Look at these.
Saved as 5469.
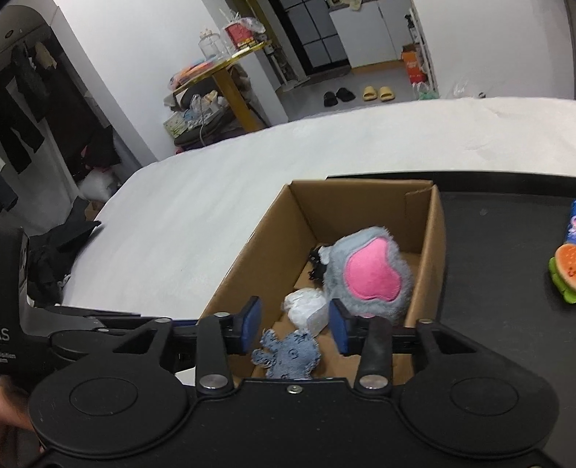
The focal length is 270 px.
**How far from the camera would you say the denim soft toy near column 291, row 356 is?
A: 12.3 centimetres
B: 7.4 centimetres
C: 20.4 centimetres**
C

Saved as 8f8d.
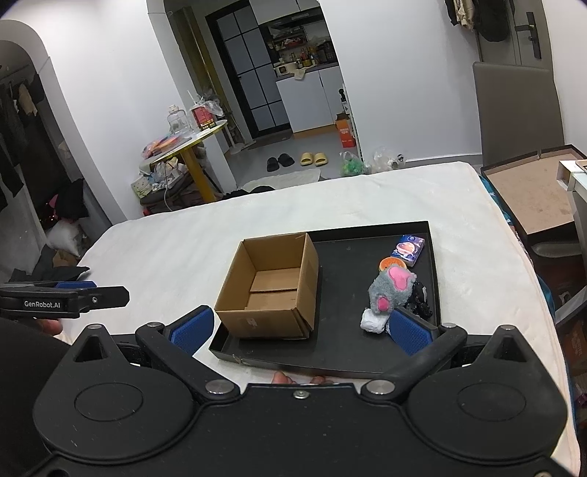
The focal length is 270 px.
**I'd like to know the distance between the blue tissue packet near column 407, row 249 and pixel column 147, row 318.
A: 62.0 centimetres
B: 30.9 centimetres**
A

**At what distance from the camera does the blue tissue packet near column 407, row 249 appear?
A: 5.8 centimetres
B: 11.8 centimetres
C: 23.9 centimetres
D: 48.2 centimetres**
D

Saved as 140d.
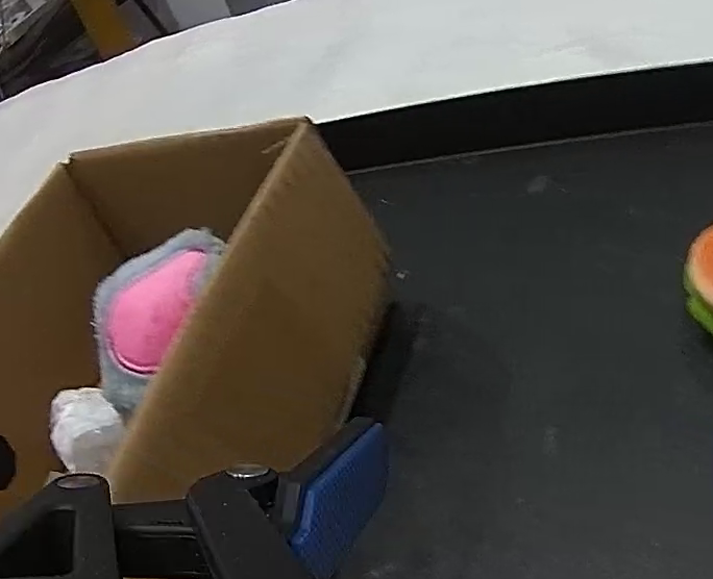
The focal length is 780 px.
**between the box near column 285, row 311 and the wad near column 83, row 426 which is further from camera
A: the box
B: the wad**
B

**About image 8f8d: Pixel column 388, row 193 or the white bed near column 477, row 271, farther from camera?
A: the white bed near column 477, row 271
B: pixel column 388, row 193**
B

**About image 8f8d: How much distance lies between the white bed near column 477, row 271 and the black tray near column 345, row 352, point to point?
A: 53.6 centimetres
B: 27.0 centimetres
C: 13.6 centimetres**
B

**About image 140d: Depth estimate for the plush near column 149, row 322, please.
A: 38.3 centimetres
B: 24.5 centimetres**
B

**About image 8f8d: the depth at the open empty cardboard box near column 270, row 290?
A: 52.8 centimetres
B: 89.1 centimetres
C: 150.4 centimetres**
A

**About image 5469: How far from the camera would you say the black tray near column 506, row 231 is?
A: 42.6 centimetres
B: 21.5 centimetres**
B

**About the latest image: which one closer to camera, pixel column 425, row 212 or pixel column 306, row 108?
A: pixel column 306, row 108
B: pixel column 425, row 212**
B

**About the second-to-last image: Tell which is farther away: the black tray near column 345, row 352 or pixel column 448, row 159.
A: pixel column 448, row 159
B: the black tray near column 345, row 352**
A

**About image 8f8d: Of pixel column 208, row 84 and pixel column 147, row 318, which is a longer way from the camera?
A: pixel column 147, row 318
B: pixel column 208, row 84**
B

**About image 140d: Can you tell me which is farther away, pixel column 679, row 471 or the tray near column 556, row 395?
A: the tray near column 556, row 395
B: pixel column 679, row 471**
A

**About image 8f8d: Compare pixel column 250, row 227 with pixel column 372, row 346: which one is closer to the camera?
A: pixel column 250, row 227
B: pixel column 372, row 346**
B

